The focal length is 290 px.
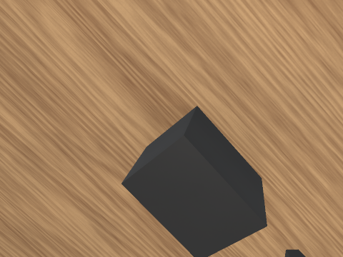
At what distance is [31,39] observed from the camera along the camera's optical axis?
0.166 meters

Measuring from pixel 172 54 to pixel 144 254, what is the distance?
14.4 cm

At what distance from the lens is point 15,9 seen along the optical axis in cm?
16.1

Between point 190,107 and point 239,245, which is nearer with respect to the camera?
point 190,107

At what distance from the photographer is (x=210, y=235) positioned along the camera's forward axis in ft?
0.456

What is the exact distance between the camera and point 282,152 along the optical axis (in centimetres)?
15.8

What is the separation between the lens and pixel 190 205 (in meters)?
0.135

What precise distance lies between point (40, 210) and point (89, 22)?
143 millimetres

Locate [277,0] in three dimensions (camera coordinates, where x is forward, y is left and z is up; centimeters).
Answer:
(13.2, -4.8, 5.8)

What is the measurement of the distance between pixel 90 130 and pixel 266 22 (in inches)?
4.57

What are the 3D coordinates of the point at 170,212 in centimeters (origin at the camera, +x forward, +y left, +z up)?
(13.9, 0.0, -4.0)

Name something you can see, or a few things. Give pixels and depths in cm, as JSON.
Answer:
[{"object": "block", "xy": [199, 186], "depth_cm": 13.0}]

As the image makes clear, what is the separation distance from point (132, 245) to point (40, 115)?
11.1 cm

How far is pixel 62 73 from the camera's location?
170 mm

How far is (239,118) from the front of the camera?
156 mm

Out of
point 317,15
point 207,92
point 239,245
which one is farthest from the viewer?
point 239,245

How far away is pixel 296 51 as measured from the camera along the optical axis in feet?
0.452

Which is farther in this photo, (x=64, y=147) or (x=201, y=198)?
(x=64, y=147)
